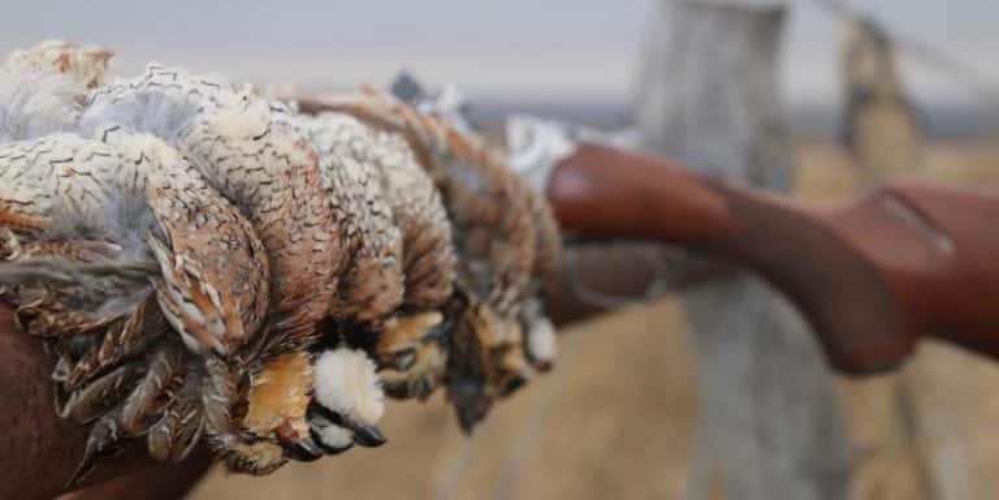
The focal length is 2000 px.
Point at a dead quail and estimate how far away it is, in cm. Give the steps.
Pixel: (288, 233)
Endpoints: (202, 77), (362, 444)
Size in the image = √((362 − 202)² + (444 − 77)²) = 400 px
True size ≈ 15.0 cm
Distance from the camera = focal length × true size / size in the image = 2000 × 15.0 / 400 = 75.0 cm
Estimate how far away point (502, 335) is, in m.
0.94
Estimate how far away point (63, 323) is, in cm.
69.3
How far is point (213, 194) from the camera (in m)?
0.72
